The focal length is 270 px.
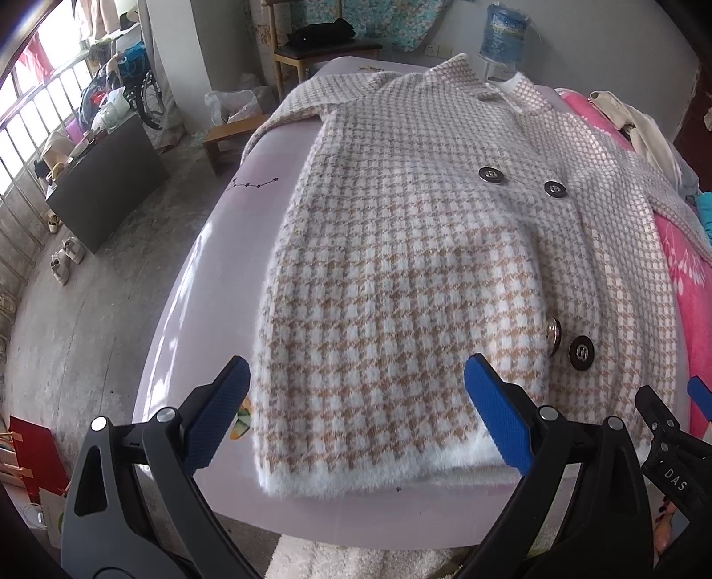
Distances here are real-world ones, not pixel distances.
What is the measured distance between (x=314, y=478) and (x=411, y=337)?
0.109 meters

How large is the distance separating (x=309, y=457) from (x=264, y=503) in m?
0.047

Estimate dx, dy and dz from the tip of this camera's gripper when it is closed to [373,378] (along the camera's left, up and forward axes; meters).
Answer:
(-0.010, -0.023, 0.030)

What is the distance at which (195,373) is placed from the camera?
0.163 metres

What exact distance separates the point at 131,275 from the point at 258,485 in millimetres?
1074

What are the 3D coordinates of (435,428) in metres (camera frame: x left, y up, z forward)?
(-0.048, -0.088, 0.146)

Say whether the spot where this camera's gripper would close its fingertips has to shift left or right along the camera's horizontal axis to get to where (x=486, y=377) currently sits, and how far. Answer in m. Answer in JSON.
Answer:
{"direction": "right", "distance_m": 0.049}

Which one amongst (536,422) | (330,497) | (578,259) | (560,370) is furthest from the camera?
(578,259)

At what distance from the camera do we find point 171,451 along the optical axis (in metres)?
0.049

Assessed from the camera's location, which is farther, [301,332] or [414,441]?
[301,332]

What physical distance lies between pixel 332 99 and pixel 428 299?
0.290 metres

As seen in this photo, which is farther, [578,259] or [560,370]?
[578,259]

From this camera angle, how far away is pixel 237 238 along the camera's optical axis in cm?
21.5

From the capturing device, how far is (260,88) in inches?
45.68

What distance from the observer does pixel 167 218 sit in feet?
3.047

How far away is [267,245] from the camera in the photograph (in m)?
0.211

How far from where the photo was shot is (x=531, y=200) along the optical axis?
21.8cm

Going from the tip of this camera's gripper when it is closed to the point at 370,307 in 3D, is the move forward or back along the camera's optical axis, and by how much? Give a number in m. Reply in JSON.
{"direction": "forward", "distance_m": 0.052}

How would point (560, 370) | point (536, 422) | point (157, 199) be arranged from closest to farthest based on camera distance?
point (536, 422) < point (560, 370) < point (157, 199)

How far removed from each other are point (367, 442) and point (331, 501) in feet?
0.153

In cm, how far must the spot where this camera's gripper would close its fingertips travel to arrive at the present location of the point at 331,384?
4.4

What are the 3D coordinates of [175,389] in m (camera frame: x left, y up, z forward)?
(0.133, -0.077, 0.157)

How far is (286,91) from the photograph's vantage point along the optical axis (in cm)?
120.8

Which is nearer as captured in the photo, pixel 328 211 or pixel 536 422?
pixel 536 422

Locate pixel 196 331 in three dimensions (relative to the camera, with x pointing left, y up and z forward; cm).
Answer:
(12.1, -3.6, 17.9)

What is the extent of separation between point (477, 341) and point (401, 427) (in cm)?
7.3

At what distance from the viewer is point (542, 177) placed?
0.799ft
